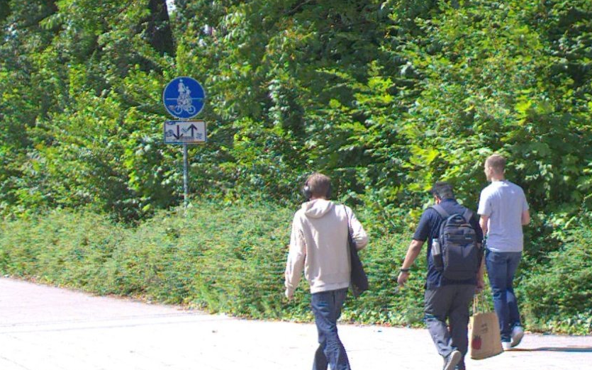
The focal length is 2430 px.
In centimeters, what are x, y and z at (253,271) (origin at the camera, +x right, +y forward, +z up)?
(-49, 2812, -100)

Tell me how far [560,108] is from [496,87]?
1524mm

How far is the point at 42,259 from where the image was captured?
143ft

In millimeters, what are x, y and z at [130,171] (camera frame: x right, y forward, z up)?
(-2682, 39636, 211)

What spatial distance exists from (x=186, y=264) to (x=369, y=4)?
464 cm

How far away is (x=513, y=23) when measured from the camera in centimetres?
2521

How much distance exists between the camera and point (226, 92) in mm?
33983

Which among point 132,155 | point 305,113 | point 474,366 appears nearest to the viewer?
point 474,366

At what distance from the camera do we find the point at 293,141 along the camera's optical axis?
30.9 meters

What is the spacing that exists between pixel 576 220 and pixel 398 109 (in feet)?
12.8

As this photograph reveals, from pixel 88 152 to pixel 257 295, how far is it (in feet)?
53.3

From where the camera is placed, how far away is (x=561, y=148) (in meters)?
25.0

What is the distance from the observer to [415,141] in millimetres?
29052

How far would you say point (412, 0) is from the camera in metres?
28.2

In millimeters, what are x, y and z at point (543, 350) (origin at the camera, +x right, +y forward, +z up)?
(2307, 22543, -1530)

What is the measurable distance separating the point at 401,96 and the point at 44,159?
18.9m

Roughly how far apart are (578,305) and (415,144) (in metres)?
4.76

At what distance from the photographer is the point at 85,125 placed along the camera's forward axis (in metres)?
40.1

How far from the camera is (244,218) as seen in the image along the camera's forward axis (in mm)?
31360

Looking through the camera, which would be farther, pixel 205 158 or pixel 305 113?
pixel 205 158

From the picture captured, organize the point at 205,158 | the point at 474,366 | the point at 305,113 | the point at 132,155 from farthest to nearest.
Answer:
1. the point at 132,155
2. the point at 205,158
3. the point at 305,113
4. the point at 474,366
